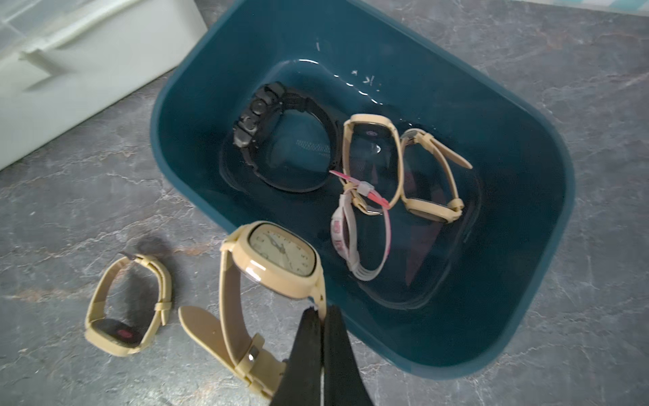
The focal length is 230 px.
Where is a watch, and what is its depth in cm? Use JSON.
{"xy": [111, 334], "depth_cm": 15.5}
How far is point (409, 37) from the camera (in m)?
0.151
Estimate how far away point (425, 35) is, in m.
0.225
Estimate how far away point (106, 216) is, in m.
0.198
